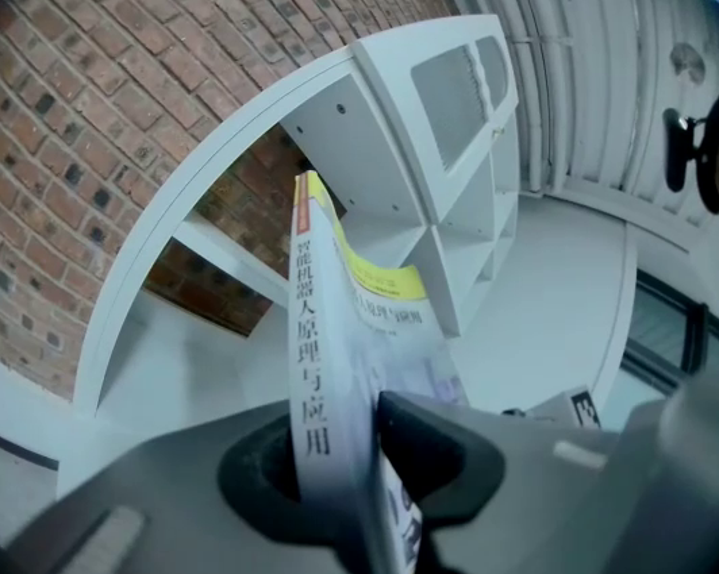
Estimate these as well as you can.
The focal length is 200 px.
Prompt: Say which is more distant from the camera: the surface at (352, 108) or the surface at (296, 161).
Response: The surface at (296, 161)

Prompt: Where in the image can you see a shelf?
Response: (438, 110)

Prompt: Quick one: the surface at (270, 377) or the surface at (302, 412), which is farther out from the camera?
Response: The surface at (270, 377)

